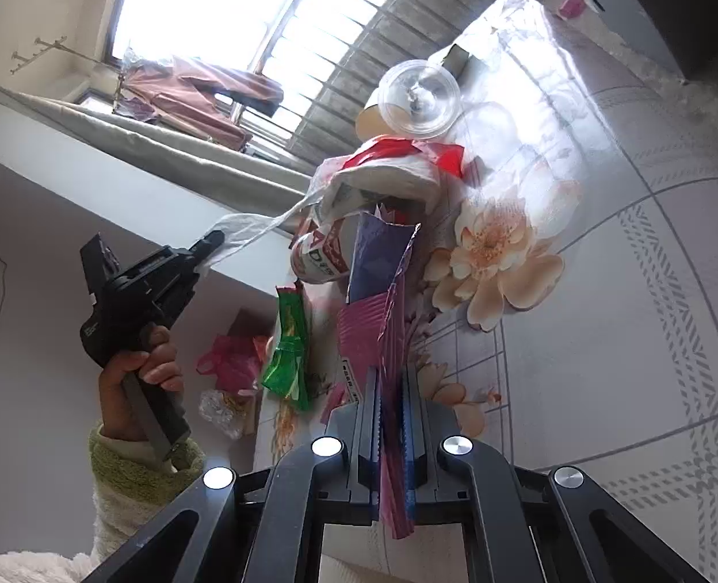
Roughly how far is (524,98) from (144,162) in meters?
1.481

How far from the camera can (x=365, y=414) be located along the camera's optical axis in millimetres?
91

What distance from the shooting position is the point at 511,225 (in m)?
0.203

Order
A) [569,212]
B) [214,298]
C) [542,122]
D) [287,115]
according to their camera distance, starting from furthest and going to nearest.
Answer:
1. [287,115]
2. [214,298]
3. [542,122]
4. [569,212]

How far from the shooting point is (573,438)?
0.385 ft

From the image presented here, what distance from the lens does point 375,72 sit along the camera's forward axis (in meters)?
1.862

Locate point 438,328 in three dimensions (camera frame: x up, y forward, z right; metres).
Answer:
(-0.025, 0.234, 0.054)

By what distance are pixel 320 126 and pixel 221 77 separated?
78.6 centimetres

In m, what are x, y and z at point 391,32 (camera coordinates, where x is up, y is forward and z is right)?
(1.500, 1.634, 0.141)

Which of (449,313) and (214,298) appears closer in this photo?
(449,313)

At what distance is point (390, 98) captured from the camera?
0.355 metres

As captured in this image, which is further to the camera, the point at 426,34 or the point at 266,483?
the point at 426,34

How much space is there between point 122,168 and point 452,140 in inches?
53.80

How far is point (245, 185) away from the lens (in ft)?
4.572

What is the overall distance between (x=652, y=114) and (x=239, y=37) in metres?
2.474

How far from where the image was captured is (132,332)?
0.291 meters

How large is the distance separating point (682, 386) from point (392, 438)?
0.106 m

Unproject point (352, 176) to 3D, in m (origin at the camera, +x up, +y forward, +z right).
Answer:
(0.105, 0.312, -0.007)

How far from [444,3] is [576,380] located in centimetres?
212.4

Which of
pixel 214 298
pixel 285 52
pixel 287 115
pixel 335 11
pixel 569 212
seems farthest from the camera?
pixel 287 115

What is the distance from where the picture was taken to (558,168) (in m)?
0.180

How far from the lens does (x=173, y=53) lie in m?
1.528

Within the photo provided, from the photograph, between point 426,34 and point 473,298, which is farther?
point 426,34
